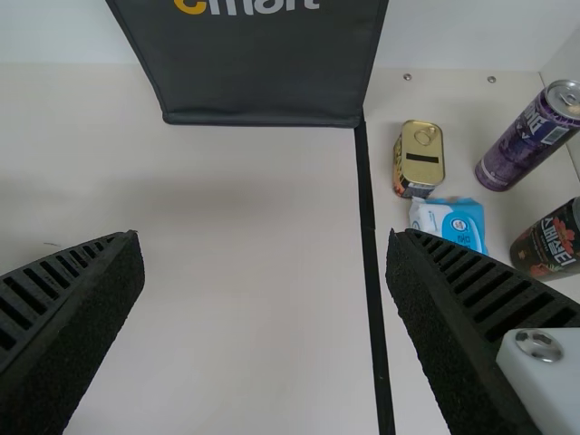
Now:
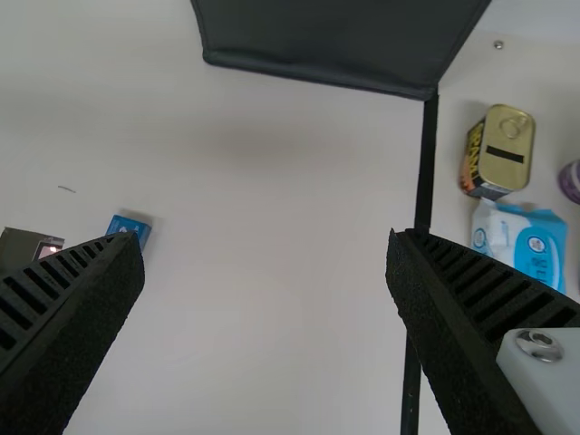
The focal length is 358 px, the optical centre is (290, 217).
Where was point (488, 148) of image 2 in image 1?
[408, 155]
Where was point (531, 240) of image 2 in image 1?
[454, 222]
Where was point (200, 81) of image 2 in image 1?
[163, 138]
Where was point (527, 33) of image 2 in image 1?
[428, 65]
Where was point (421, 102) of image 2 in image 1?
[352, 129]
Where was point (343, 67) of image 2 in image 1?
[281, 110]
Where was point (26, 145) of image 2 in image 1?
[14, 212]
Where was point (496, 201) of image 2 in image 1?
[426, 198]
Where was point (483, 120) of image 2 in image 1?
[400, 135]
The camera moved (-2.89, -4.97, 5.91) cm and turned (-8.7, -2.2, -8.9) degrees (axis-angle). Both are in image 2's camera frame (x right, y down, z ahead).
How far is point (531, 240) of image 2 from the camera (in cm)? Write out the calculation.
Same point in image 1: (454, 222)
Lens distortion: small
With the camera's turn undone = (454, 222) rotated by (8.7, 2.2, 8.9) degrees = (473, 194)
Shift in x = 473 - 531 = -58 px
Pixels from centre = 473 - 290 = 183 px
Depth = (focal length × move right - pixels from centre × move ahead) / shift = (358 × (-2.89) - 183 × 5.91) / (-58) = (-1034.62 - 1081.53) / (-58) = -2116.15 / (-58) = 36.5 cm
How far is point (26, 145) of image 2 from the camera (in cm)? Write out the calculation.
Same point in image 1: (14, 212)
Lens distortion: small
With the camera's turn undone = (14, 212) rotated by (8.7, 2.2, 8.9) degrees = (38, 117)
Shift in y = 117 - 145 = -28 px
Pixels from centre = 117 - 217 = -100 px
Depth = (focal length × move down - pixels from centre × move ahead) / shift = (358 × (-4.97) - (-100) × 5.91) / (-28) = (-1779.26 - (-591)) / (-28) = -1188.26 / (-28) = 42.4 cm
